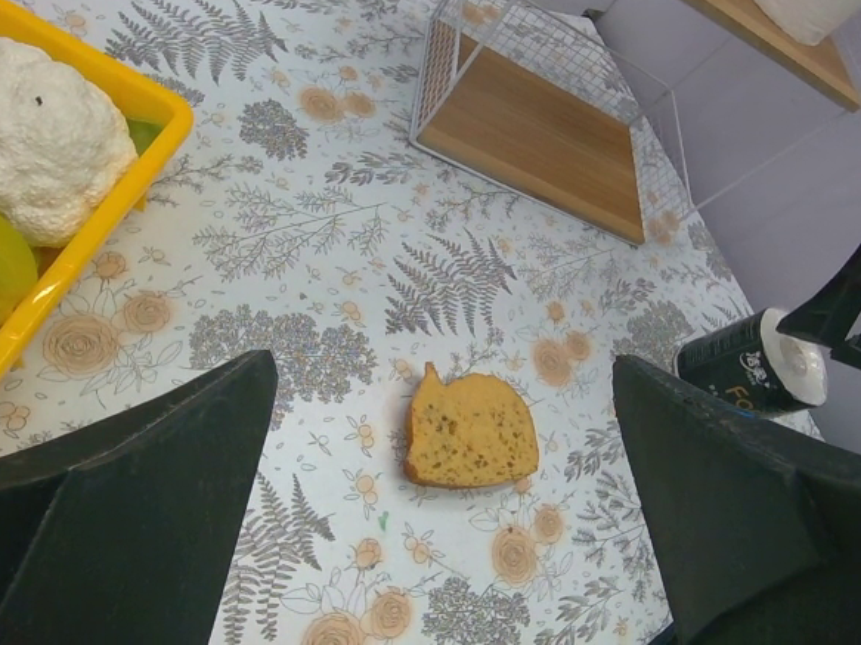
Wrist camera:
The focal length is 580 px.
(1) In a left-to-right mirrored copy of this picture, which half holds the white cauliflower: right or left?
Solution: Right
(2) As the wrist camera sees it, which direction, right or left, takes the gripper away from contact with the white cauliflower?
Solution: Right
